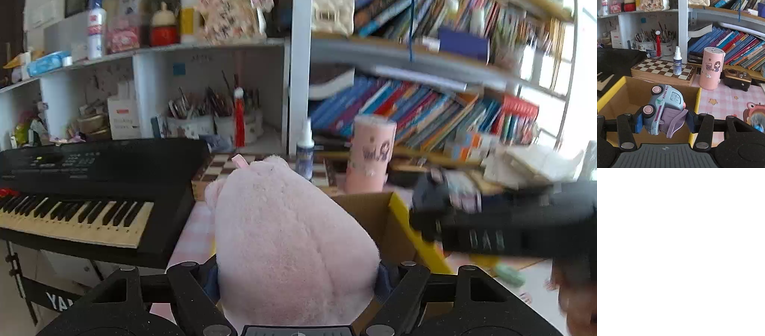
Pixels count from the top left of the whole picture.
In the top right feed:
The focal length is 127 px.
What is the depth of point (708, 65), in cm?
45.7
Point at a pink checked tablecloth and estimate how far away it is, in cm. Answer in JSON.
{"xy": [729, 100], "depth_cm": 44.2}
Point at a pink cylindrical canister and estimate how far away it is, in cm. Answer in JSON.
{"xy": [711, 68], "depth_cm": 45.4}
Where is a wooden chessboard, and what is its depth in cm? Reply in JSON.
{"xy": [664, 71], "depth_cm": 55.5}
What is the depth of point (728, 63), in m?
0.611
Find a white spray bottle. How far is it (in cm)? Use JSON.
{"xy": [676, 61], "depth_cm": 48.5}
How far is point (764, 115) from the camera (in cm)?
28.9
